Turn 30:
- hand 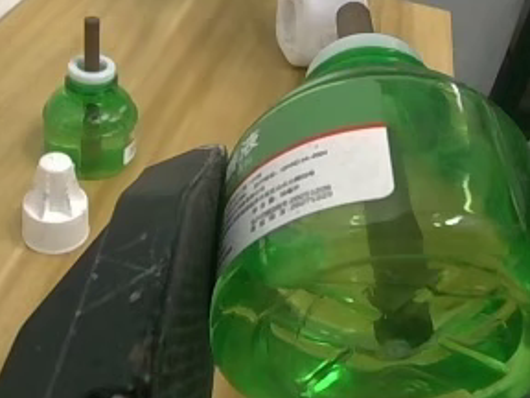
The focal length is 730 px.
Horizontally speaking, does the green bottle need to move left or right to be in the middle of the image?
Left
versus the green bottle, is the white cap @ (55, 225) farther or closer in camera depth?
Farther
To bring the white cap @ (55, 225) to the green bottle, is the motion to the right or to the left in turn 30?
Right
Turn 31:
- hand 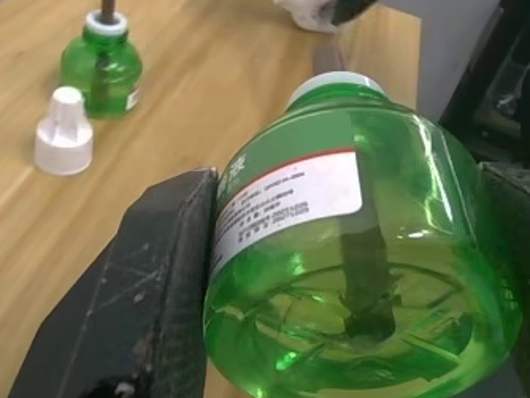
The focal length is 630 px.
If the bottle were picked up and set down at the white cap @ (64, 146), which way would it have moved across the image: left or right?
Left
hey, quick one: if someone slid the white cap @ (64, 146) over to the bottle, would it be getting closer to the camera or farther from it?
Closer
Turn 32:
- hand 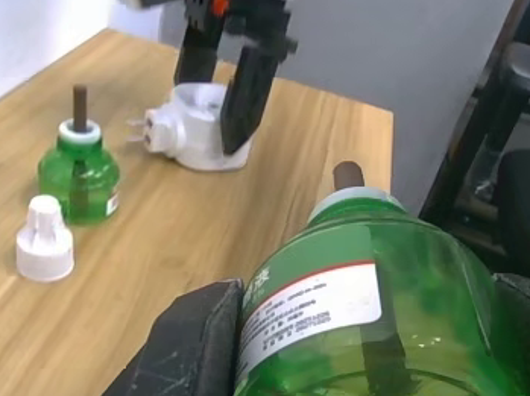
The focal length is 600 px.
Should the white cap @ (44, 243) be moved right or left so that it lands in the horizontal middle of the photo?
Right
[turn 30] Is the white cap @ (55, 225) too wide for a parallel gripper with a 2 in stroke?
No
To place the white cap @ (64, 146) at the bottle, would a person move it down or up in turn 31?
Down
